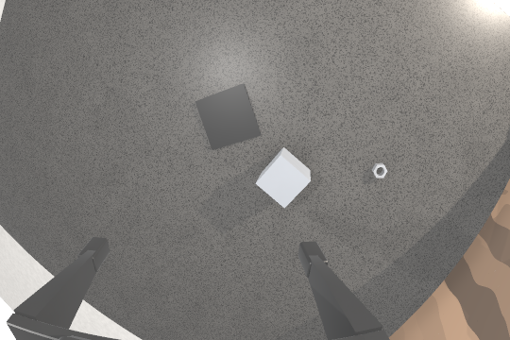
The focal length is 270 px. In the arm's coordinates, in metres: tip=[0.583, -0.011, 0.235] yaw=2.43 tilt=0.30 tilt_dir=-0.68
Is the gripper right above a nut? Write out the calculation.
Nut: pixel (375, 170)
Going straight down, the gripper lands at: (270, 146)
Error right in the picture ~ 0.157 m
Error up in the picture ~ -0.019 m
Picture right, in the arm's axes = (cos(yaw), sin(yaw)) = (cos(2.43), sin(2.43)) = (-0.757, 0.653)
Picture up, in the arm's axes = (-sin(yaw), cos(yaw)) = (-0.653, -0.757)
Move = error right * picture right + error up * picture up = 0.157 * (-0.757, 0.653) + (-0.019) * (-0.653, -0.757) = (-0.106, 0.117) m
New position = tip + move = (0.583, -0.011) + (-0.106, 0.117) = (0.477, 0.106) m
Length of the move = sqrt((-0.106)**2 + 0.117**2) = 0.158 m
Lined up (within 0.02 m)? 0.158 >= 0.02, so no
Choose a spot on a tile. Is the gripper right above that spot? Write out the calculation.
Tile: pixel (228, 117)
Going straight down, the gripper lands at: (270, 146)
Error right in the picture ~ -0.063 m
Error up in the picture ~ 0.041 m
Picture right, in the arm's axes = (cos(yaw), sin(yaw)) = (cos(2.43), sin(2.43)) = (-0.757, 0.653)
Picture up, in the arm's axes = (-sin(yaw), cos(yaw)) = (-0.653, -0.757)
Move = error right * picture right + error up * picture up = -0.063 * (-0.757, 0.653) + 0.041 * (-0.653, -0.757) = (0.021, -0.072) m
New position = tip + move = (0.583, -0.011) + (0.021, -0.072) = (0.604, -0.083) m
Length of the move = sqrt(0.021**2 + (-0.072)**2) = 0.075 m
Lined up (within 0.02 m)? 0.075 >= 0.02, so no
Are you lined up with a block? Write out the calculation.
Block: pixel (284, 178)
Going straight down, the gripper lands at: (270, 146)
Error right in the picture ~ 0.028 m
Error up in the picture ~ -0.029 m
Picture right, in the arm's axes = (cos(yaw), sin(yaw)) = (cos(2.43), sin(2.43)) = (-0.757, 0.653)
Picture up, in the arm's axes = (-sin(yaw), cos(yaw)) = (-0.653, -0.757)
Move = error right * picture right + error up * picture up = 0.028 * (-0.757, 0.653) + (-0.029) * (-0.653, -0.757) = (-0.002, 0.040) m
New position = tip + move = (0.583, -0.011) + (-0.002, 0.040) = (0.581, 0.029) m
Length of the move = sqrt((-0.002)**2 + 0.040**2) = 0.040 m
Lined up (within 0.02 m)? 0.040 >= 0.02, so no
